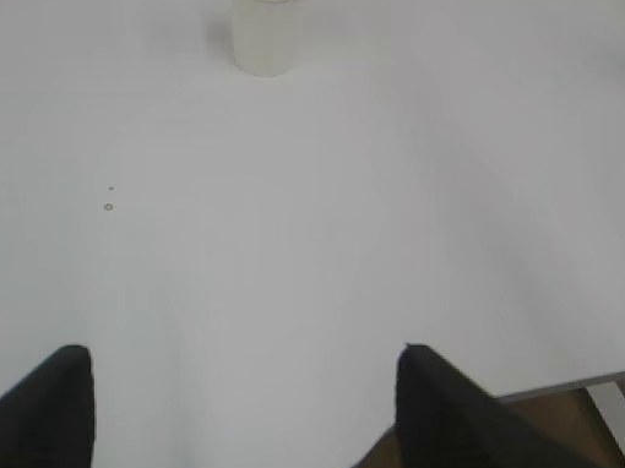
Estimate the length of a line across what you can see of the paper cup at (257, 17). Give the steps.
Actual size ~ 5.7 cm
Edge pixels: (231, 17), (300, 17)
Apparent size = 300 - 231 = 69 px
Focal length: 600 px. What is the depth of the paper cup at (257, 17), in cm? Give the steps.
Depth = focal length * actual size / apparent size = 600 * 5.7 / 69 = 49.6 cm
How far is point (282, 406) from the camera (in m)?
0.351
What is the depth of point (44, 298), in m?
0.389
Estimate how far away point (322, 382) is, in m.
0.359
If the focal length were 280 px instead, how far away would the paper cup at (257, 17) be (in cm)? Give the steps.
Depth = focal length * actual size / apparent size = 280 * 5.7 / 69 = 23.1 cm
